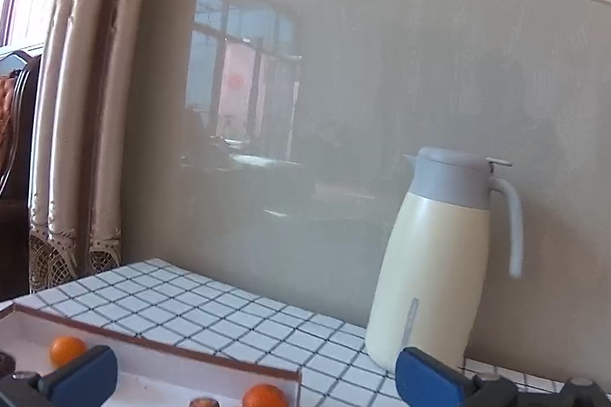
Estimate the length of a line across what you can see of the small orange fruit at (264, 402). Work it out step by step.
Physical size ≈ 4.2 cm
Opposite edges: (242, 402), (287, 402)
Size in pixels = 287 - 242 = 45 px
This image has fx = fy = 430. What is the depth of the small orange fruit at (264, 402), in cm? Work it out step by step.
Depth = focal length × physical size / size in pixels = 430 × 4.2 / 45 = 40.1 cm
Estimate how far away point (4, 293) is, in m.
0.86
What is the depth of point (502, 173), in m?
0.52
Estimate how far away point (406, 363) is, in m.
0.13
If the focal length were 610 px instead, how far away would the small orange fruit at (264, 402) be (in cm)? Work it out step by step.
Depth = focal length × physical size / size in pixels = 610 × 4.2 / 45 = 56.9 cm
